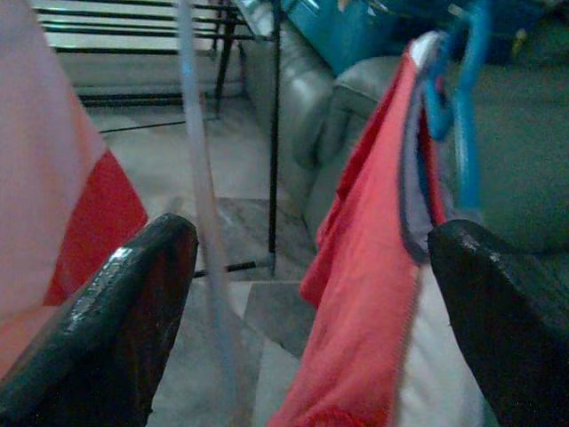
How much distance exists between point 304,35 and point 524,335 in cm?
98.9

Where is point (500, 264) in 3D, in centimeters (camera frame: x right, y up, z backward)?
(4.3, -1.1, -7.0)

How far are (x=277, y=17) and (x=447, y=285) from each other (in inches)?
26.85

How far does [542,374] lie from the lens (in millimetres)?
60

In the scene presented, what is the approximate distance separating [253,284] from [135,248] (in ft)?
2.762

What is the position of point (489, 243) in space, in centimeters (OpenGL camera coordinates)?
(4.5, -0.7, -7.7)

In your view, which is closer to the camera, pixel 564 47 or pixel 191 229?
pixel 191 229

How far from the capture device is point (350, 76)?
66.1 cm

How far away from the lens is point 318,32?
85.2 centimetres

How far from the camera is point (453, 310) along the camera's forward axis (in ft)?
0.287

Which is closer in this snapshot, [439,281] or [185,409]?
[439,281]

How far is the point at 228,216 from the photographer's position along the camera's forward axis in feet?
3.400

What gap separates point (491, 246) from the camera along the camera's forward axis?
2.99 inches

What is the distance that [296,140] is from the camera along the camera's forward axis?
0.821 metres

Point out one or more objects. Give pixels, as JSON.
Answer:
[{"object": "pale hanger", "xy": [199, 177]}]

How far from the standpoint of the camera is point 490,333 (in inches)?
2.89

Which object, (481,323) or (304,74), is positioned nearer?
(481,323)

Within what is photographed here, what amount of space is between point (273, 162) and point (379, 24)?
1.105 feet
